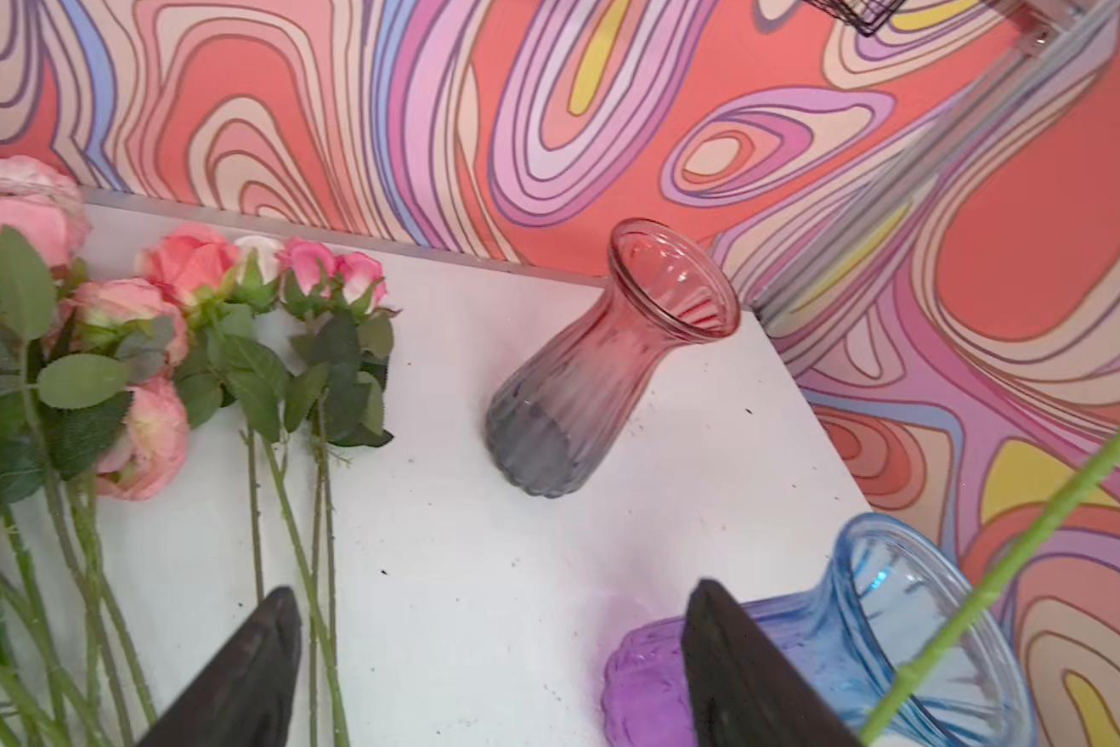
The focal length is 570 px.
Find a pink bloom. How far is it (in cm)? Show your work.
Position in the image: (146, 455)
Opposite edges: (123, 430), (184, 459)
Apparent span = √((184 − 123)² + (459 − 430)²) = 68 px
True span ≈ 4.0 cm
Depth = focal length × true span / apparent span = 570 × 4.0 / 68 = 33.5 cm
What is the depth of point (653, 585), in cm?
47.4
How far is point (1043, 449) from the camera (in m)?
0.58
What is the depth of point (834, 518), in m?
0.62
